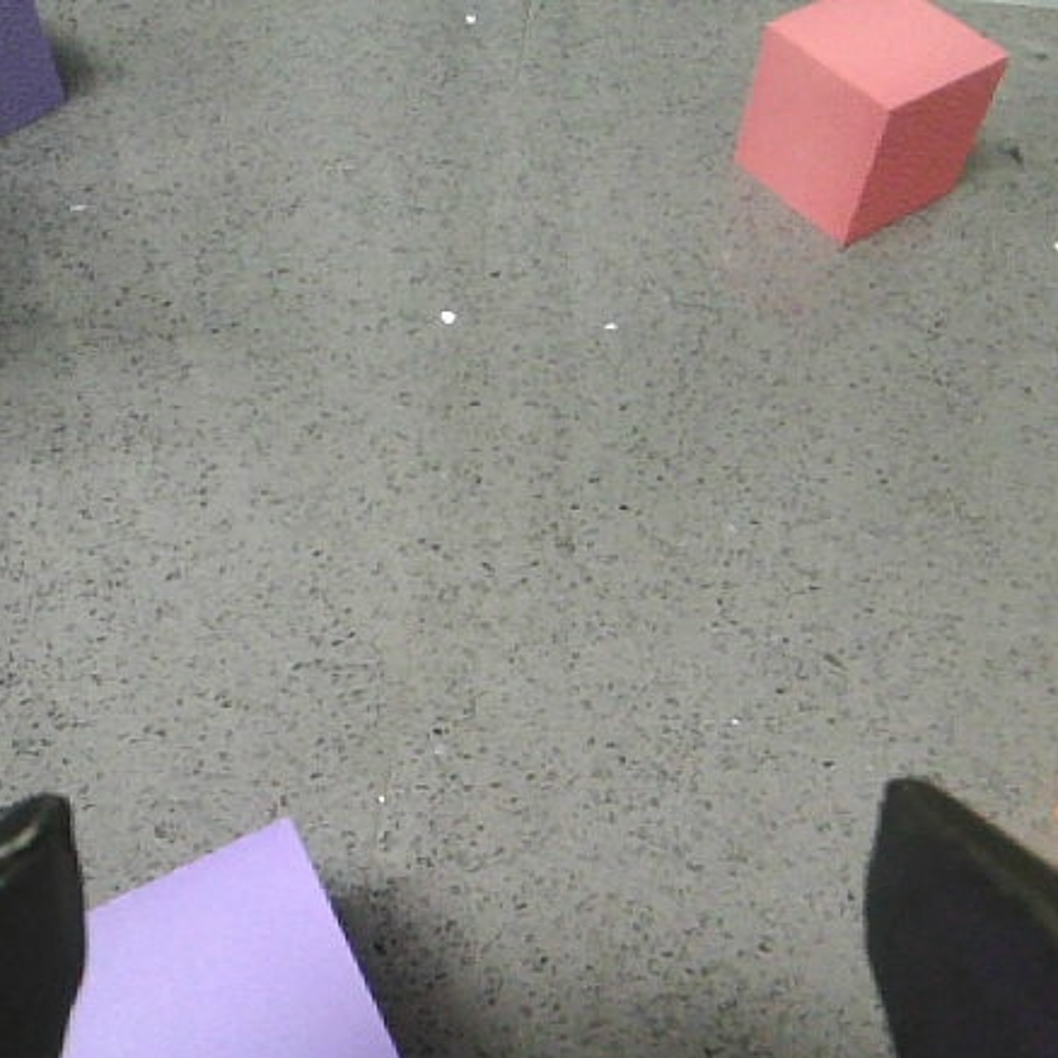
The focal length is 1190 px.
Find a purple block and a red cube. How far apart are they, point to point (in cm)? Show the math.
Purple block: at (228, 1037), depth ≈ 22.9 cm
Red cube: at (873, 90), depth ≈ 40.9 cm
Difference in the image plane ≈ 31.0 cm
Depth difference = 40.9 − 22.9 = 18.0 cm
Straight-line distance = √(difference in the image plane² + depth difference²) = √(31.0² + 18.0²) = 35.8 cm
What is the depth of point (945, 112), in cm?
42.5
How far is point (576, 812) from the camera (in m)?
0.320
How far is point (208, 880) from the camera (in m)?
0.246
